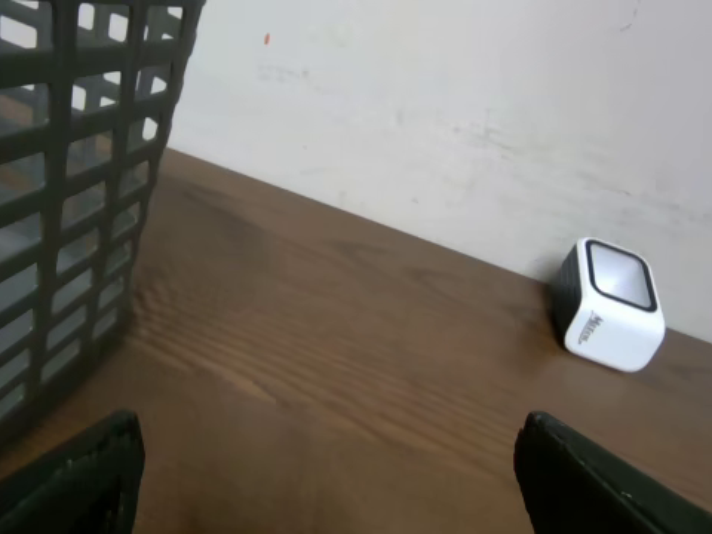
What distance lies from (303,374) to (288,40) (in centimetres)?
38.8

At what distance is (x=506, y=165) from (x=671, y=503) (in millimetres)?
555

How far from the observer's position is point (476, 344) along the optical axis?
46.2cm

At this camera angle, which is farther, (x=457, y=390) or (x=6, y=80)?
(x=457, y=390)

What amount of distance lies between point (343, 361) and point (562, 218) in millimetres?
366

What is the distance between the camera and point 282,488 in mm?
273

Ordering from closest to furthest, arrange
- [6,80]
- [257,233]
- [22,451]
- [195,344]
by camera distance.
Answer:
[6,80]
[22,451]
[195,344]
[257,233]

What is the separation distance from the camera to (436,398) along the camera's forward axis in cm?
38.0

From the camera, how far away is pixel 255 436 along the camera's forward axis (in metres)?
0.295

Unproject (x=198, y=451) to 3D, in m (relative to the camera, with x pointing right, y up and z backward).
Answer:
(-0.092, -0.107, -0.273)

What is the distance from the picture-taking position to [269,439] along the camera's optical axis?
0.297m

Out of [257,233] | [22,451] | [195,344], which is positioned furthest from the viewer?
[257,233]

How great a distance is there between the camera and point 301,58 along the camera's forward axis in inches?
21.70

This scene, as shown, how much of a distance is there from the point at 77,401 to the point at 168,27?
0.705 ft

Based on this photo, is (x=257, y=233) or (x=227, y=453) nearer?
(x=227, y=453)

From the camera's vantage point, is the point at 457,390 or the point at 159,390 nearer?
the point at 159,390

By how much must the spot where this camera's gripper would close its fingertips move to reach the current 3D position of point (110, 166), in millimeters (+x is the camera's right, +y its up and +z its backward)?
(-90, 73, -89)

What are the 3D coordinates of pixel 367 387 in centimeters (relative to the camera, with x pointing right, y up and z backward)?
(0.8, -9.1, -36.4)

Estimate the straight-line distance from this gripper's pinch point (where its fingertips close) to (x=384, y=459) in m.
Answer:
0.238

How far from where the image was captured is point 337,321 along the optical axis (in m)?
0.422

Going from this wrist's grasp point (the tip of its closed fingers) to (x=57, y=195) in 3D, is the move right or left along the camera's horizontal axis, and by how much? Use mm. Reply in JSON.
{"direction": "left", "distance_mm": 96}

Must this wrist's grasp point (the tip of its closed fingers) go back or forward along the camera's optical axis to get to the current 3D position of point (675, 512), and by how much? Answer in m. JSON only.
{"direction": "back", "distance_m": 0.034}

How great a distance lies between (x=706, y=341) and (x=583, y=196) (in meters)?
0.266

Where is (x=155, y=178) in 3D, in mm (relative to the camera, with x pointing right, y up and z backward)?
(-98, 43, -228)

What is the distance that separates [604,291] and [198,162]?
1.607ft

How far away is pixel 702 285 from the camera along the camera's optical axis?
2.020 ft

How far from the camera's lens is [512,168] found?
1.902 feet
